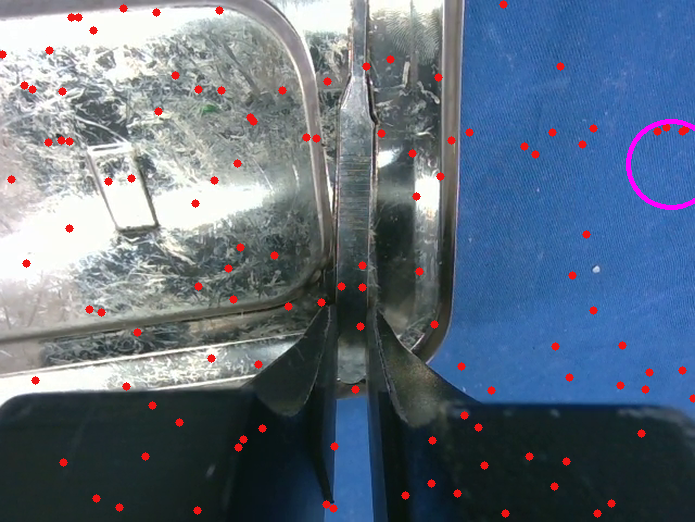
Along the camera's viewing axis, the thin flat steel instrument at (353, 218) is 13.3cm out.
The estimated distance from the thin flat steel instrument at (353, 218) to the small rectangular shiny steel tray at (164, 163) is 5.6cm.
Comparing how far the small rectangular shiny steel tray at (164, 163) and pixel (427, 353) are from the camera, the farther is pixel (427, 353).
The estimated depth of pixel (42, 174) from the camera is 11.6cm.
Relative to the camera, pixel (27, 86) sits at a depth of 10.7cm.
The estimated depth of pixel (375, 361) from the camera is 10.1cm.
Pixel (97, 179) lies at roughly 11.9cm from the camera.
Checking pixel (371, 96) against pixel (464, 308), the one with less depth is pixel (371, 96).
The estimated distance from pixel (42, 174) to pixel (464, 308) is 13.8cm.
